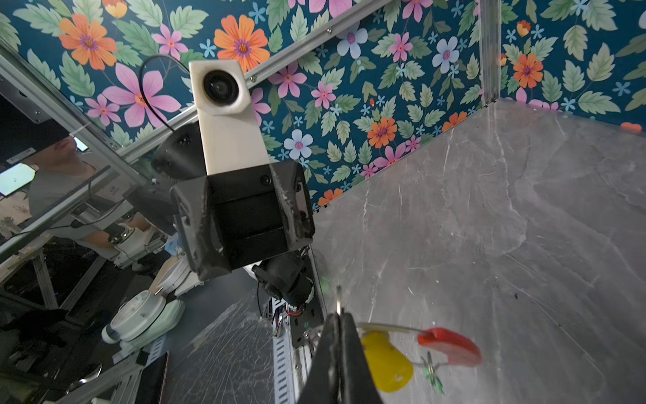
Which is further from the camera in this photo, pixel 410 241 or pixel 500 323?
pixel 410 241

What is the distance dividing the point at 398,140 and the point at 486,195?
0.345m

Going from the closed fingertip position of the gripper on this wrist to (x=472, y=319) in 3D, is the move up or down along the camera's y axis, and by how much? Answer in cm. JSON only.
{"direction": "down", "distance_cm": 13.5}

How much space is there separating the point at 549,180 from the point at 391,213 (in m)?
0.322

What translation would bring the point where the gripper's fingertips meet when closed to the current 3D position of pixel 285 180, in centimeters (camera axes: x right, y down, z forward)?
(-3.6, -6.0, 6.3)

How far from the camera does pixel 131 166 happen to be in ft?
1.843

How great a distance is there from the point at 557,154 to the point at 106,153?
39.96 inches

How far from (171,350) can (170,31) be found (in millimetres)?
701

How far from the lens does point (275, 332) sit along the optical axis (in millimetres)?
475

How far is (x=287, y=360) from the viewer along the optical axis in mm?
435

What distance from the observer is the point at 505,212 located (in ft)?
1.499

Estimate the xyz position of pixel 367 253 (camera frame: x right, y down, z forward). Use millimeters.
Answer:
(69, 128, 530)

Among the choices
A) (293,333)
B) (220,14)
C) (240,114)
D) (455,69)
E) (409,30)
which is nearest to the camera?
(240,114)

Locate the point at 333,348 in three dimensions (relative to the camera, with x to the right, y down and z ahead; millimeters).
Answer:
(-2, 46, 72)

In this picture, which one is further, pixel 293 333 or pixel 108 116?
pixel 108 116

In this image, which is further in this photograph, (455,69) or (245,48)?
(455,69)

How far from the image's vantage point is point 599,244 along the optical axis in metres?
0.354

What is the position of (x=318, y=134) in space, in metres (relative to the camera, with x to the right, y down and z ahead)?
(-0.061, -0.172, 0.686)

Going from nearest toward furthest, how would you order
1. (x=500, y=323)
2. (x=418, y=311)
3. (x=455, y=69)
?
1. (x=500, y=323)
2. (x=418, y=311)
3. (x=455, y=69)

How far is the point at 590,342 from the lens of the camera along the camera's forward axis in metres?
0.290

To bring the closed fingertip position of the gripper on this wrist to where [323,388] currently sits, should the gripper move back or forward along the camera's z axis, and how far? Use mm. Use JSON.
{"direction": "back", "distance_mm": 35}

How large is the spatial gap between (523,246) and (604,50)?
42.7cm

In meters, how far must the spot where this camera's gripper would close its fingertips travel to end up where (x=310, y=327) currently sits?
0.416

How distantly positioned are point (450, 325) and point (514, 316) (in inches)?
3.59

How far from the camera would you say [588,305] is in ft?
1.028

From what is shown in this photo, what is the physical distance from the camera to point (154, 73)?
0.507 m

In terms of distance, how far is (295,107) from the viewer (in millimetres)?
633
